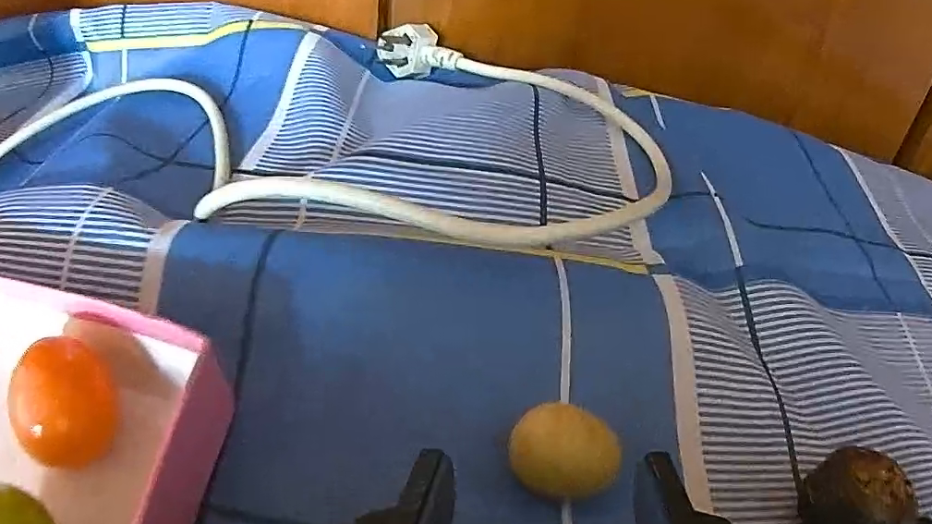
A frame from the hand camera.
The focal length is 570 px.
1. Going straight to the small yellow fruit at [564, 449] from the red tomato at [62, 391], does the wrist move toward the image's left or right side?
(A) left (B) right
B
2. A sideways reach starts at the small yellow fruit at [564, 449] and ends at the red tomato at [62, 391]. Which image direction is that, right or left?
(A) right (B) left
B
